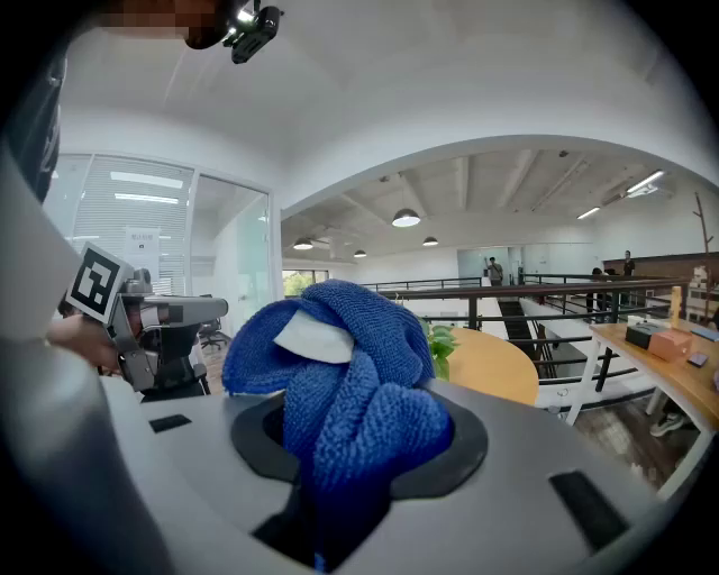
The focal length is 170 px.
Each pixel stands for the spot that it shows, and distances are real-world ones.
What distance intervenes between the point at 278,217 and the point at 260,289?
972 mm

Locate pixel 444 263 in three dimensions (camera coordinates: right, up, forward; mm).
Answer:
(3294, 990, 6291)

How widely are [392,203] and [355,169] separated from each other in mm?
4066

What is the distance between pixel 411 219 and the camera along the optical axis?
286.1 cm

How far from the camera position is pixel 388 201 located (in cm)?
491.8

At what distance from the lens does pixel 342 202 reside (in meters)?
4.679

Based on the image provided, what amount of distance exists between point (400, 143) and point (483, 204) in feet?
18.769

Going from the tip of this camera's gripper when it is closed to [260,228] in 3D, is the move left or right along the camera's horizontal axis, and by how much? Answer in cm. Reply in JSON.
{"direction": "left", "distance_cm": 130.1}

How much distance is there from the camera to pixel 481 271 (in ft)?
19.265

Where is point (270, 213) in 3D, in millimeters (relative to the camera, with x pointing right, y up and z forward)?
(-1150, 945, 1907)

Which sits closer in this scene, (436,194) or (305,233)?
(436,194)

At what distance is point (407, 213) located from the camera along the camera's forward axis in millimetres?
2776

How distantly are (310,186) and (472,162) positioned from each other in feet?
12.341

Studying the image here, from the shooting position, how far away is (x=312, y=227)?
550.4 cm

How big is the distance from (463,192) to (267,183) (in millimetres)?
5144

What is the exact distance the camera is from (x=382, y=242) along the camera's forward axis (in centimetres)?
721.1

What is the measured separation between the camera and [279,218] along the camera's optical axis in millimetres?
2023

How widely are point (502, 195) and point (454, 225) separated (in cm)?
208.2

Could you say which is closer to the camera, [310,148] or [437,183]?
[310,148]

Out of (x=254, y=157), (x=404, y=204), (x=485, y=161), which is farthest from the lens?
(x=404, y=204)

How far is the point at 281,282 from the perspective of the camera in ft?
6.754

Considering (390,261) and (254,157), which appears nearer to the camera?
(254,157)

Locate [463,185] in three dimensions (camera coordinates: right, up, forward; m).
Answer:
(2.850, 2.858, 3.893)

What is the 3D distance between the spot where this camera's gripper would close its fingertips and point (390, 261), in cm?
739.3

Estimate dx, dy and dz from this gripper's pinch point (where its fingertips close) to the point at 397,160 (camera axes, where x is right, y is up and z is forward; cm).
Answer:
(32.7, 119.3, 117.5)

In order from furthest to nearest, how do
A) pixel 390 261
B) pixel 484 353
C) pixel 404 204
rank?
pixel 390 261 → pixel 404 204 → pixel 484 353

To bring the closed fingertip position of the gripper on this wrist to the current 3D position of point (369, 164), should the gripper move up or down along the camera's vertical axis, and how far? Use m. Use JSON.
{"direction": "up", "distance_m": 1.228}
